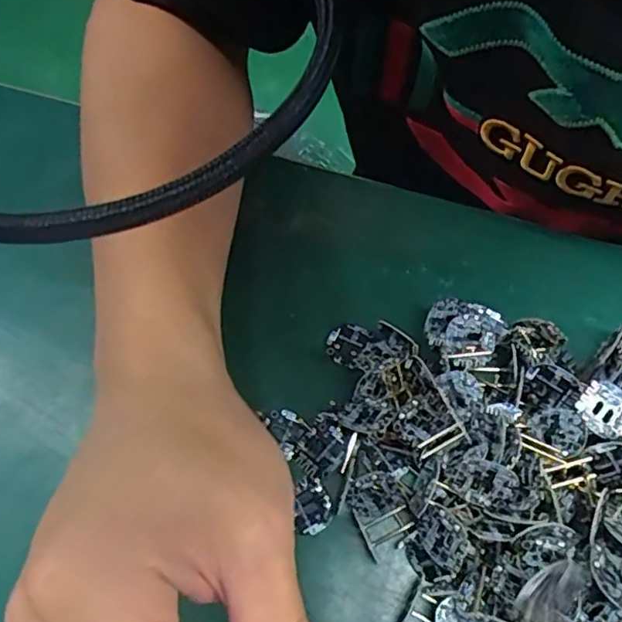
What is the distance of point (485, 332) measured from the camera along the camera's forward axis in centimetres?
26.3

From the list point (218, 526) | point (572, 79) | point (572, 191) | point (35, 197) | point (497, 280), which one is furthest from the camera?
point (35, 197)

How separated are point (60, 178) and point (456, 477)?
32.3cm

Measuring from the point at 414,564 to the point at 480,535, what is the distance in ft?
0.129

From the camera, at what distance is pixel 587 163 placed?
0.249 meters

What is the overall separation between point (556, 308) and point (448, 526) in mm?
133

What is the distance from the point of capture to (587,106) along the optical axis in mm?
222

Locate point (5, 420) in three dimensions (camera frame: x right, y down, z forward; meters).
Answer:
(-0.144, 0.052, 0.286)

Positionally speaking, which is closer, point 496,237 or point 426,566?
point 426,566

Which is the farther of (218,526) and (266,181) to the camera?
(266,181)

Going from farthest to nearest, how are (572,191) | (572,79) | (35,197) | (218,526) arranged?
(35,197), (572,191), (572,79), (218,526)

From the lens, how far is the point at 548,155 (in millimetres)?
260

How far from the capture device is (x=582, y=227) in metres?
0.314

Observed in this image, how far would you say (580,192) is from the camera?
0.271m

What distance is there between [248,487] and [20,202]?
29.9cm

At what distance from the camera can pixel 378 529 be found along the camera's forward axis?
0.254 meters

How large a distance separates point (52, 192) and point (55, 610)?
33.2 cm

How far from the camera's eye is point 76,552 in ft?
0.429

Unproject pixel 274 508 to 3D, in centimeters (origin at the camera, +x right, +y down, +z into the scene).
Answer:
(-0.9, 5.3, 15.8)

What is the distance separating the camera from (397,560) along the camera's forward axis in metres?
0.249

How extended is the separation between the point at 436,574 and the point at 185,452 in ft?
0.469

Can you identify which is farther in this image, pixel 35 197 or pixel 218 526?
pixel 35 197

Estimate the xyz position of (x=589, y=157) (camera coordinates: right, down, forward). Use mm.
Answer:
(119, -65, 246)
